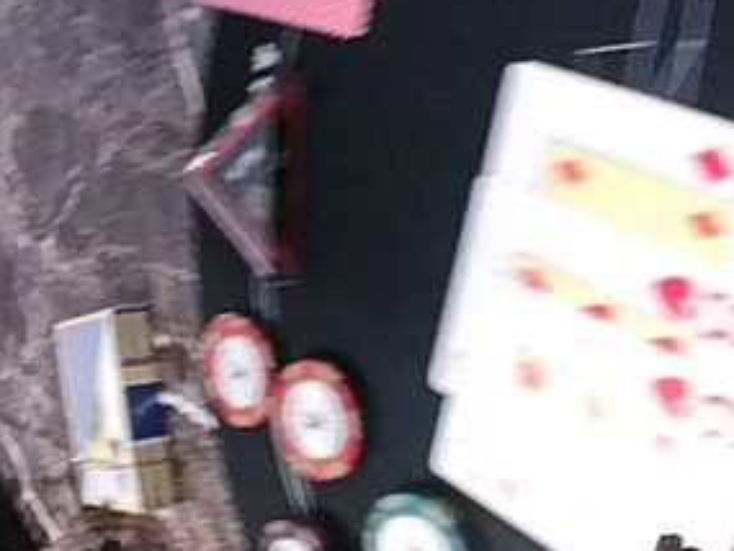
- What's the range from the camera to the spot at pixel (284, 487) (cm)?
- 31.1 centimeters
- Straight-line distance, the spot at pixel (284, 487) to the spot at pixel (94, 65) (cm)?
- 23.2 centimeters
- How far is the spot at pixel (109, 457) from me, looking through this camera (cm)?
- 38.3 centimeters
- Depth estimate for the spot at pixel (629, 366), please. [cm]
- 20.0 centimeters
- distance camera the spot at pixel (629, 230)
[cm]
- 19.8 centimeters
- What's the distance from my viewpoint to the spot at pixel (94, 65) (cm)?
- 41.4 centimeters
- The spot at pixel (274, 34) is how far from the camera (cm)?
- 29.3 centimeters
